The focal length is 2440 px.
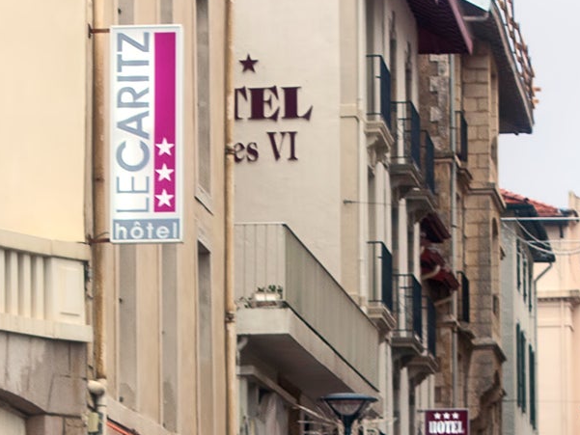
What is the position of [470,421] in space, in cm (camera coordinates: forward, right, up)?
(5630, 416, -470)

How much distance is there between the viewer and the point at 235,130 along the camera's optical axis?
1553 inches

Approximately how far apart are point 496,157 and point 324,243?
69.1 ft

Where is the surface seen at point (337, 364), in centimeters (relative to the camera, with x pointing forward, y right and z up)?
(3507, 68, -211)

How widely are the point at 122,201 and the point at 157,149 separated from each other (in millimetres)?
595

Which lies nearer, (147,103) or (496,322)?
(147,103)

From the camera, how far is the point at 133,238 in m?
22.4

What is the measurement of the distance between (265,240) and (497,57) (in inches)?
1060

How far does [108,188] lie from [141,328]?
2.70 m

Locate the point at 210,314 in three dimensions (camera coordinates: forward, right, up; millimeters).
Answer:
(28877, -937, -1154)

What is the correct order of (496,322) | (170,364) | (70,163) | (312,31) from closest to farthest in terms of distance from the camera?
1. (70,163)
2. (170,364)
3. (312,31)
4. (496,322)

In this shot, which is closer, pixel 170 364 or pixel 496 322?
pixel 170 364

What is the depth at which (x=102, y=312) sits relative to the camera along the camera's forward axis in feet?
72.6

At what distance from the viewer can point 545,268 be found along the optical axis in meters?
76.0

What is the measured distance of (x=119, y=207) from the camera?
22.5 metres

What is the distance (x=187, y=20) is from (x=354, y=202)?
474 inches

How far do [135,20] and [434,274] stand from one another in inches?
952

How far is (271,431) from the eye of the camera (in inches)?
1345

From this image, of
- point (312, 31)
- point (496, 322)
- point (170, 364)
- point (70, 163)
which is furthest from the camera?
point (496, 322)

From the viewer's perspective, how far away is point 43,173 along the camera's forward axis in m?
22.5

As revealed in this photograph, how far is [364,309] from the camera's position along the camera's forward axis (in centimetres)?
4106

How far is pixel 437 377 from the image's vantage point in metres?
51.9
